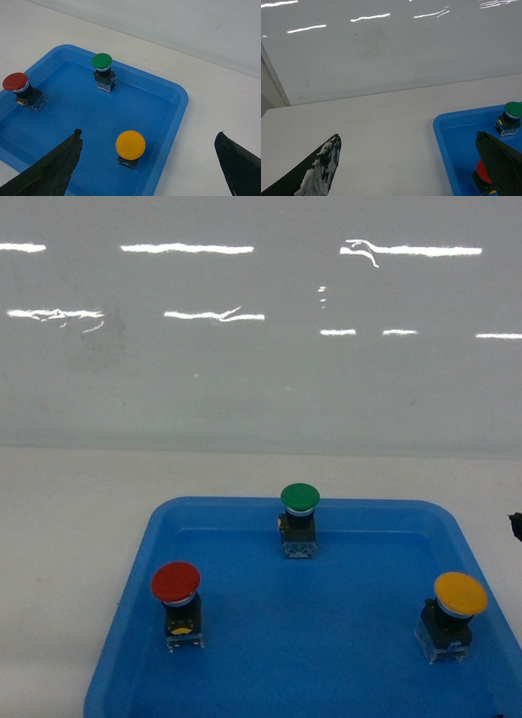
Input: What is the depth value of the shallow blue tray seen at (x=179, y=102)? Answer in meters.
Output: 0.296
Input: Work out how far the shallow blue tray seen at (x=179, y=102) is from pixel (x=58, y=34). Answer in meters.
Output: 0.387
Input: Which is further off, pixel (x=58, y=34) or pixel (x=25, y=142)?
Output: pixel (x=58, y=34)
Input: Estimate how far from the lens pixel (x=248, y=120) is. Answer in meters.
Output: 0.310
